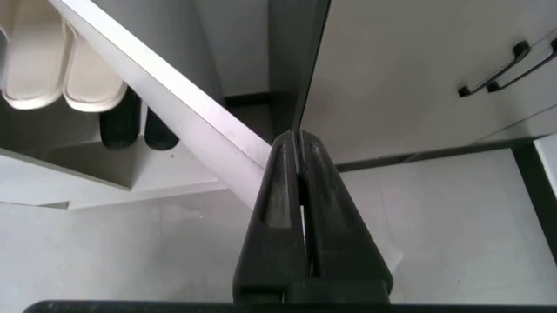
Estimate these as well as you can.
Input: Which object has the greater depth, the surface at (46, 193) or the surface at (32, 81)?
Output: the surface at (46, 193)
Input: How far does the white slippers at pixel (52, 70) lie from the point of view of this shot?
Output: 14.6 inches
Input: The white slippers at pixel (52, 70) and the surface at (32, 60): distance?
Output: 1.4 inches
